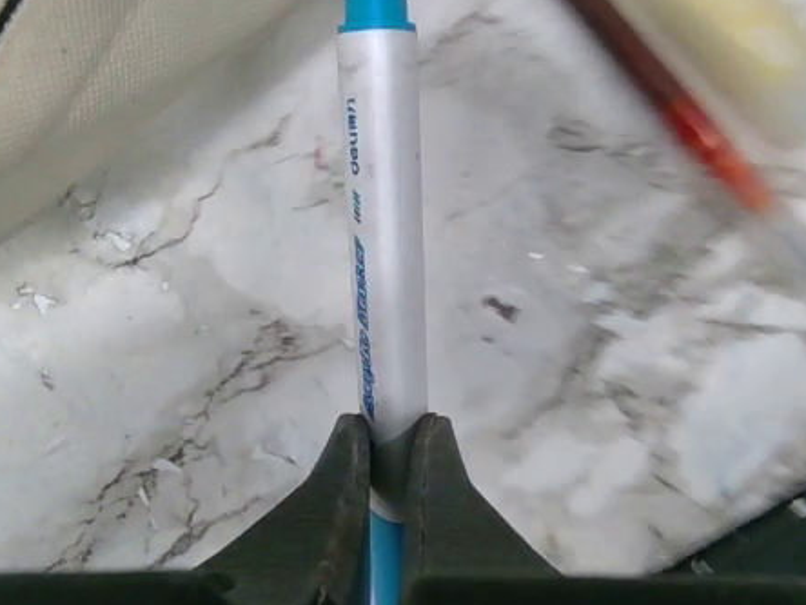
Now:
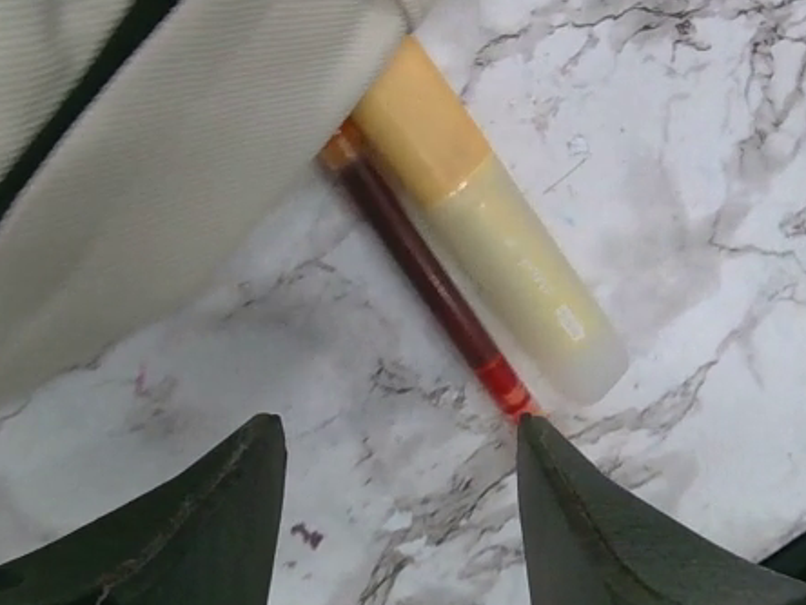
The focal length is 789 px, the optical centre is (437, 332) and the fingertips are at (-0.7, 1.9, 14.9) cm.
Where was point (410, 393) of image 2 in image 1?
[594, 152]
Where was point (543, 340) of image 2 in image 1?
[736, 73]
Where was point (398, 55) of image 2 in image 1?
out of view
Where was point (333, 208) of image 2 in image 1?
out of view
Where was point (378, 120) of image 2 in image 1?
out of view
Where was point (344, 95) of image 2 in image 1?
out of view
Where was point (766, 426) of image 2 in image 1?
out of view
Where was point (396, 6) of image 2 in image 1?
out of view
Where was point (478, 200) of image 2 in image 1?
out of view
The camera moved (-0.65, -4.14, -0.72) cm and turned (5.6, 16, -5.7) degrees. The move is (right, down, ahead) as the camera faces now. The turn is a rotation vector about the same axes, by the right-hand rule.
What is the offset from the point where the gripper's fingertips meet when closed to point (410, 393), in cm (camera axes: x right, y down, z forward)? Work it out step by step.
Same point in image 1: (594, 152)
Lens distortion: small
Without the rotation = (594, 152) rotated by (-5.6, -16, 5.7) degrees = (384, 239)
Shift in y = 239 - 393 = -154 px
Pixels from centre = 239 - 332 = -93 px
Depth = (focal length * move down - pixels from centre * move ahead) / shift = (789 * (-4.14) - (-93) * (-0.72)) / (-154) = (-3266.46 - 66.96) / (-154) = -3333.42 / (-154) = 21.6 cm
Right of the camera = (x - centre x) * depth / focal length = (410 - 437) * 21.6 / 789 = -0.7 cm
Down from the camera = (y - centre y) * depth / focal length = (393 - 332) * 21.6 / 789 = 1.7 cm
From the fingertips = (right, down, depth) - fingertips = (-0.7, 1.7, 21.6) - (-0.7, 1.9, 14.9) = (0.0, -0.2, 6.7) cm
Would closing now pinch that exact spot? no
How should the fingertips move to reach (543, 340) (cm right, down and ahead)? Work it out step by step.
Same point in image 1: (736, 73)
Lens distortion: small
Without the rotation = (736, 73) rotated by (-5.6, -16, 5.7) degrees = (517, 188)
Shift in y = 188 - 340 = -152 px
Pixels from centre = 188 - 332 = -144 px
Depth = (focal length * move down - pixels from centre * move ahead) / shift = (789 * (-4.14) - (-144) * (-0.72)) / (-152) = (-3266.46 - 103.68) / (-152) = -3370.14 / (-152) = 22.2 cm
Right of the camera = (x - centre x) * depth / focal length = (543 - 437) * 22.2 / 789 = 3.0 cm
Down from the camera = (y - centre y) * depth / focal length = (340 - 332) * 22.2 / 789 = 0.2 cm
From the fingertips = (right, down, depth) - fingertips = (3.0, 0.2, 22.2) - (-0.7, 1.9, 14.9) = (3.7, -1.7, 7.3) cm
Would closing now pinch that exact spot? no
